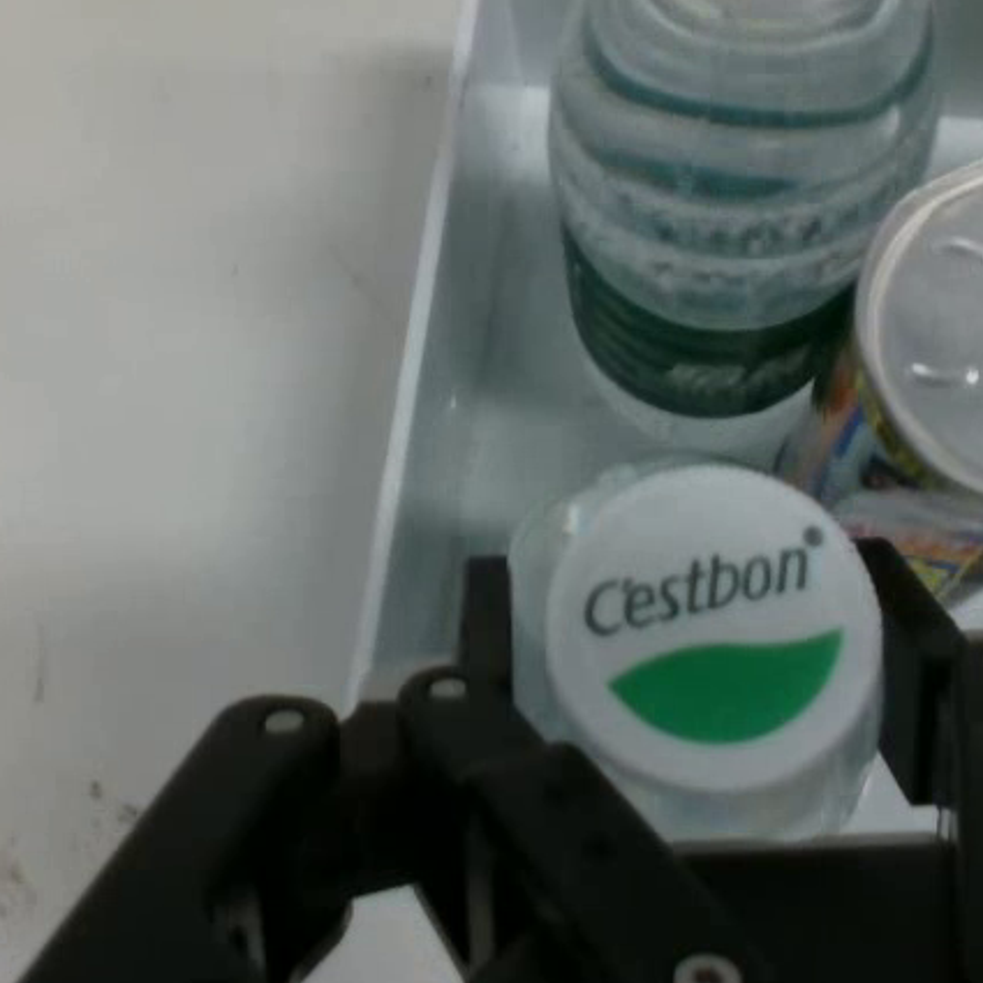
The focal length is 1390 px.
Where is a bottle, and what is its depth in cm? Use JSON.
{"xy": [745, 98], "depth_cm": 17.9}
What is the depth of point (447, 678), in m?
0.15
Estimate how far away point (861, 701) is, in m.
0.16
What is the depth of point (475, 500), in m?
0.32
